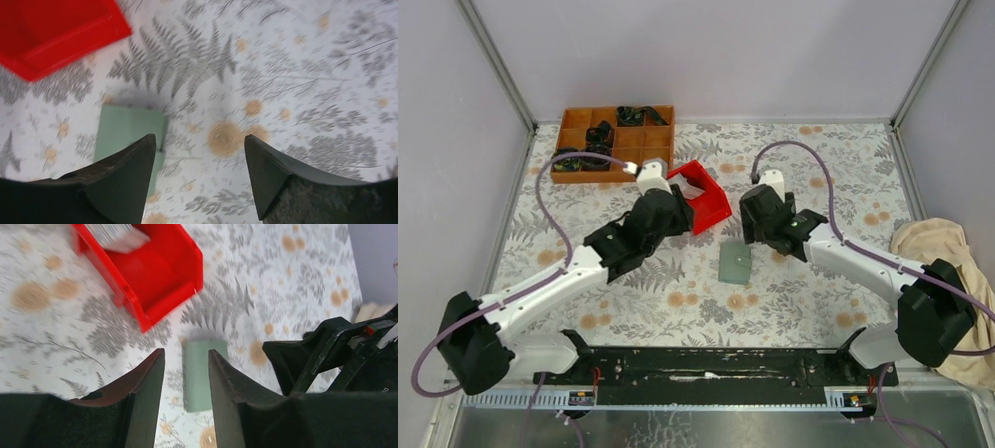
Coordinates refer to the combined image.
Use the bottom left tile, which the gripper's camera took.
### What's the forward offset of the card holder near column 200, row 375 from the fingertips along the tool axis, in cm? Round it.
Roughly 9cm.

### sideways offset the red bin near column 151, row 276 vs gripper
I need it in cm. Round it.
6cm to the left.

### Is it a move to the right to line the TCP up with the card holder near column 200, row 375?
Yep.

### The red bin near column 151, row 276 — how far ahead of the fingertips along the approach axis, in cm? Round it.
Roughly 20cm.

